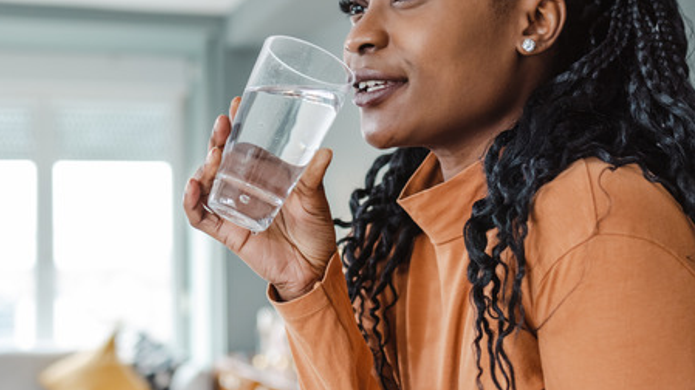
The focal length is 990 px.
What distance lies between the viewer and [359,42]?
100cm

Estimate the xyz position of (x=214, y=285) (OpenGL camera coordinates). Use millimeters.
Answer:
(-724, -492, -5389)

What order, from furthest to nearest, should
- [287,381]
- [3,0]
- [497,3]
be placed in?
[3,0]
[287,381]
[497,3]

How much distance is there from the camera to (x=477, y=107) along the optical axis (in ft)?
3.31

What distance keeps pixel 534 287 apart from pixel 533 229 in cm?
5

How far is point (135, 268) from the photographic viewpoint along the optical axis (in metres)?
5.91

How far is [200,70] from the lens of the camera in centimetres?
590

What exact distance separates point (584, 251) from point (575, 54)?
307mm

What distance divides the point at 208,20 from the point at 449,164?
4.42m

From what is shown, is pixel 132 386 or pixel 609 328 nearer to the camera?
pixel 609 328

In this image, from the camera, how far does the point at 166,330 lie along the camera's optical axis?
6.03m

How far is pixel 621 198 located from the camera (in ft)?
2.69

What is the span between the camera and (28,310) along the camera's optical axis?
5.66 m

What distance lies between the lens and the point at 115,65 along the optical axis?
579 cm

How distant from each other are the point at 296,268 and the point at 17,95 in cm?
497

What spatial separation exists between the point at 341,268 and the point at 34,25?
14.3ft

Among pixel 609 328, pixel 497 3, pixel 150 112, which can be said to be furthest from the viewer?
pixel 150 112

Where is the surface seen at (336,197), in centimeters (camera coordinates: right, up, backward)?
(-4, -1, -402)

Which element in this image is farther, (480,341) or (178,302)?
(178,302)

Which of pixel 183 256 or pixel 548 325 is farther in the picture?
pixel 183 256

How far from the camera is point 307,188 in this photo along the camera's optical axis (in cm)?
110

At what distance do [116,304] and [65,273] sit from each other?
0.35 metres

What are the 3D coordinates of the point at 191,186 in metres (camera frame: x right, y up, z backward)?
(-0.17, 0.01, -1.08)
